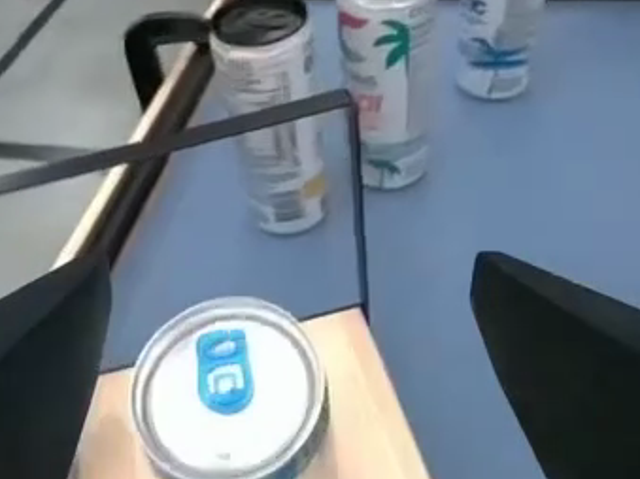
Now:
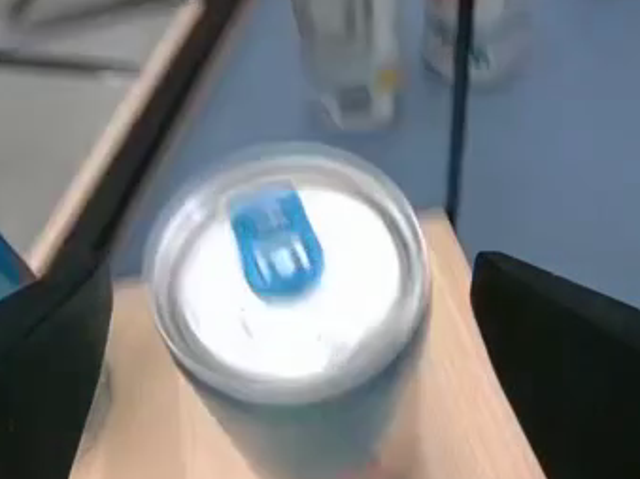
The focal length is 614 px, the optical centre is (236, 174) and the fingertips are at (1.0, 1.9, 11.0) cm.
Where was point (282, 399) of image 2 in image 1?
out of view
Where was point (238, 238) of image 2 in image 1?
[194, 364]
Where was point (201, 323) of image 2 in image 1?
[162, 429]
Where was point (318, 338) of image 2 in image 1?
[244, 440]
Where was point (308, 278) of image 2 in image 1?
[242, 395]
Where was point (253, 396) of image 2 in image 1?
out of view
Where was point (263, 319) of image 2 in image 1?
[209, 425]
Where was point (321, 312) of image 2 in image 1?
[250, 420]
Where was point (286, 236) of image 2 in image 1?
[229, 364]
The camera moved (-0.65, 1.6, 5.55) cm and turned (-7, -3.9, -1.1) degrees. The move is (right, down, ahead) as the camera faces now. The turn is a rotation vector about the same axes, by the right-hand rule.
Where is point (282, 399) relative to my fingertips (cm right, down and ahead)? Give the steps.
Match in image 1: out of view, so can't triangulate
Depth by eye ~ 10.3 cm
Right of the camera = (x - centre x) * depth / focal length = (282 - 236) * 10.3 / 614 = 0.8 cm
Down from the camera = (y - centre y) * depth / focal length = (399 - 174) * 10.3 / 614 = 3.8 cm
From the fingertips = (right, down, depth) - fingertips = (0.8, 3.8, 10.3) - (1.0, 1.9, 11.0) = (-0.2, 1.9, -0.7) cm
Between the fingers? maybe
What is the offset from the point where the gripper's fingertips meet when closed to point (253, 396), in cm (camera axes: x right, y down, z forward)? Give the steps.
Match in image 1: out of view, so can't triangulate
Depth by eye ~ 10.3 cm
Right of the camera = (x - centre x) * depth / focal length = (253 - 236) * 10.3 / 614 = 0.3 cm
Down from the camera = (y - centre y) * depth / focal length = (396 - 174) * 10.3 / 614 = 3.7 cm
From the fingertips = (right, down, depth) - fingertips = (0.3, 3.7, 10.3) - (1.0, 1.9, 11.0) = (-0.7, 1.8, -0.7) cm
Between the fingers? maybe
